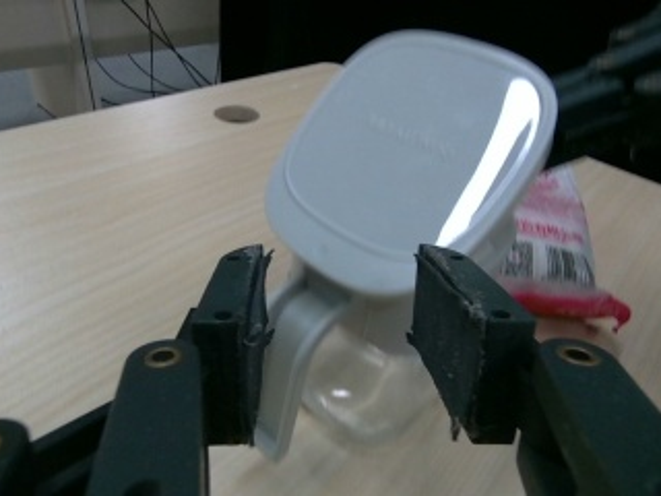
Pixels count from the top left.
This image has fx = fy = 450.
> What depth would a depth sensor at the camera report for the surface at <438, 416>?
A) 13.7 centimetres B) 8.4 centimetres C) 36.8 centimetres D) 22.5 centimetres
D) 22.5 centimetres
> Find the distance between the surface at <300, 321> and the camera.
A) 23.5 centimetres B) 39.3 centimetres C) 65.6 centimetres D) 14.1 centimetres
D) 14.1 centimetres
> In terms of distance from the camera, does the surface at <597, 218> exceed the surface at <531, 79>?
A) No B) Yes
B) Yes
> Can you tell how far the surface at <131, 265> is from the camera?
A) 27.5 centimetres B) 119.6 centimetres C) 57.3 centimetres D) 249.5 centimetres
A) 27.5 centimetres
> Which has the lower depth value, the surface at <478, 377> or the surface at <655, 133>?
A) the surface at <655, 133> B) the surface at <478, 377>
B) the surface at <478, 377>
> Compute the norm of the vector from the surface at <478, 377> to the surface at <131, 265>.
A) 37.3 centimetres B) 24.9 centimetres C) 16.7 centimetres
B) 24.9 centimetres
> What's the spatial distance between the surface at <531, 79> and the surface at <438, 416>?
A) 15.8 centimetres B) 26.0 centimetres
A) 15.8 centimetres
